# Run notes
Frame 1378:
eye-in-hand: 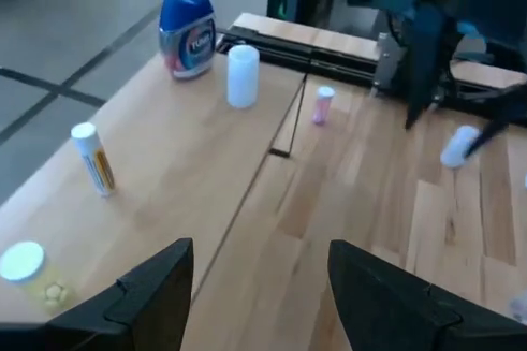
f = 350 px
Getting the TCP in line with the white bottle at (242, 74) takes 0.004 meters to the left and 0.051 meters up.
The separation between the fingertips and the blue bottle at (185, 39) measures 0.344 meters.
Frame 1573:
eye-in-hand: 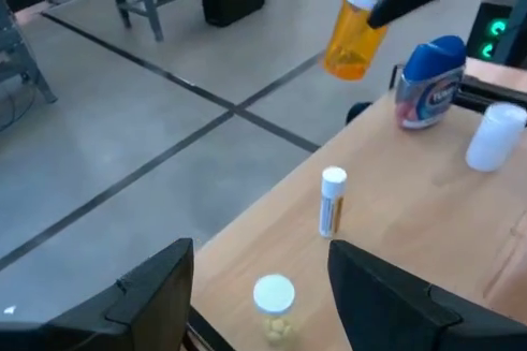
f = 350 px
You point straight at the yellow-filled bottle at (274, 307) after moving 0.013 meters to the right and 0.083 meters down.
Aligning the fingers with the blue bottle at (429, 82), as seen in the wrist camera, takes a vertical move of 0.044 meters up.
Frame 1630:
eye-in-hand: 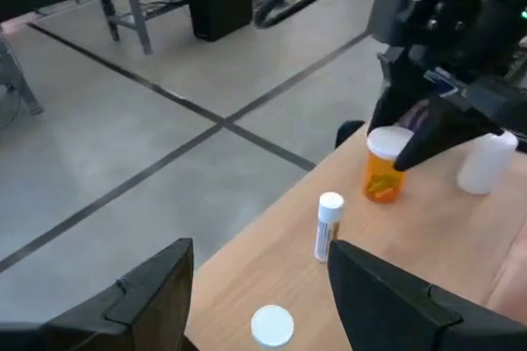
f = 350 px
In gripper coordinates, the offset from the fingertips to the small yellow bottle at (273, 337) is 0.012 meters to the right, 0.096 meters down and 0.071 meters forward.
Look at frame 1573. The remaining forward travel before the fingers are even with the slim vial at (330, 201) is 0.166 meters.
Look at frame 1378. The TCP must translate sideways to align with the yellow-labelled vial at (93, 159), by 0.126 meters to the left.
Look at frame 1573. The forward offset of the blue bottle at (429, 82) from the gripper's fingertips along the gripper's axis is 0.280 meters.
